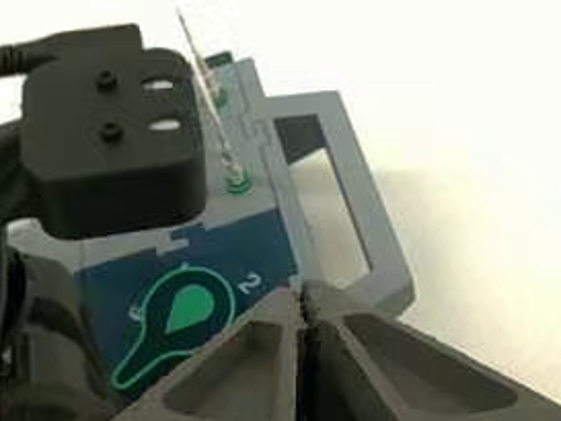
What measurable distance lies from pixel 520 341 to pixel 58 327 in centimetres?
26.0

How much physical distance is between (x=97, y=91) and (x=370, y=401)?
148 mm

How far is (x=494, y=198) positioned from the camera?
50.9cm

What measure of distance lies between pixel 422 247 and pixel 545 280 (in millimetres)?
68

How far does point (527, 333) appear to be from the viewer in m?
0.463

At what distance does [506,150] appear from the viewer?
20.64 inches

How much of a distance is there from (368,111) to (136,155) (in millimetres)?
360

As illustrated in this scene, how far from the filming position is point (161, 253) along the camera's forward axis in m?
0.423

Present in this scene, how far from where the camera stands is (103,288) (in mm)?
418

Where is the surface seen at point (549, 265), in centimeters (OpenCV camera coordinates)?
(14.5, 2.9, 48.1)

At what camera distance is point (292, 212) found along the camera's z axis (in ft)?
1.371

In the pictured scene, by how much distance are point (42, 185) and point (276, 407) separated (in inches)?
5.29

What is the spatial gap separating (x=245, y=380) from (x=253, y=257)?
0.311 metres

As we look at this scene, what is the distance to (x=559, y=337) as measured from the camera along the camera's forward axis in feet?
1.505

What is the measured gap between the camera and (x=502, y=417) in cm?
8.9

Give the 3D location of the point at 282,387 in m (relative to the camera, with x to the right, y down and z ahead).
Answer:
(0.000, 0.019, 0.097)

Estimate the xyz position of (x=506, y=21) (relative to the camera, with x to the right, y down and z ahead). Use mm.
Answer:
(150, -126, 580)

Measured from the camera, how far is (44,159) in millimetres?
212
